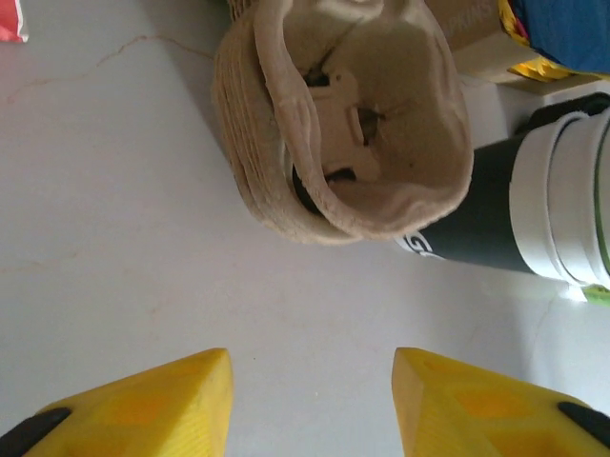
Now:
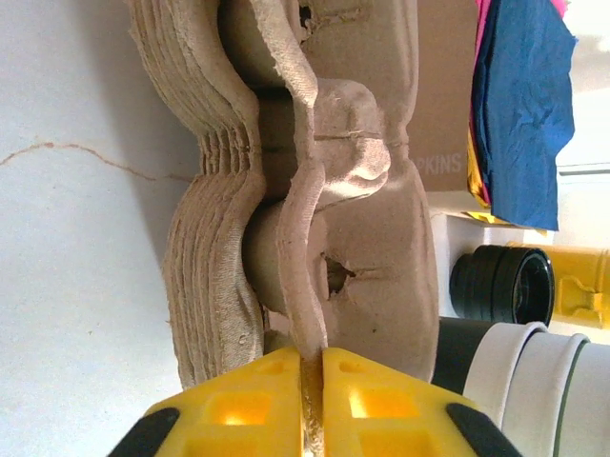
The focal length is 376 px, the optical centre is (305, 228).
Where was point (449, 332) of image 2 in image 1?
[494, 146]
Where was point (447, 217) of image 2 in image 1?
[497, 86]
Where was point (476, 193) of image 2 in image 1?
[511, 31]
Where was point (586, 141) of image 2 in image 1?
out of view
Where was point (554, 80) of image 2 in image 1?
out of view
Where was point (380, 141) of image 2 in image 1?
out of view
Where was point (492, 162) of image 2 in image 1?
out of view
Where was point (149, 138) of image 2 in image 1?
[210, 26]
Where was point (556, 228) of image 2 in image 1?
out of view
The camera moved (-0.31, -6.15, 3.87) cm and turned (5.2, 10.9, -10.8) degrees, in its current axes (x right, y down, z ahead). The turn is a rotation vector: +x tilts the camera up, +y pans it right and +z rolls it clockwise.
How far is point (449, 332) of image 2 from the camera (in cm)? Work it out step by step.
Same point in image 1: (494, 146)
Lens distortion: small
Corrected for the turn = (494, 146) rotated by (-5.2, -10.9, 10.8) degrees = (418, 213)
Disparity in y = 213 − 332 = -119 px
Pixels from centre = 213 − 228 = -15 px
Depth = (focal length × move down − pixels from centre × move ahead) / disparity = (376 × (-6.15) − (-15) × 3.87) / (-119) = (-2312.4 − (-58.05)) / (-119) = -2254.35 / (-119) = 18.9 cm
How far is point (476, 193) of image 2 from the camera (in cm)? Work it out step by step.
Same point in image 1: (511, 31)
Lens distortion: small
Corrected for the turn = (511, 31) rotated by (-5.2, -10.9, 10.8) degrees = (446, 117)
Disparity in y = 117 − 193 = -76 px
Pixels from centre = 117 − 228 = -111 px
Depth = (focal length × move down − pixels from centre × move ahead) / disparity = (376 × (-6.15) − (-111) × 3.87) / (-76) = (-2312.4 − (-429.57)) / (-76) = -1882.83 / (-76) = 24.8 cm
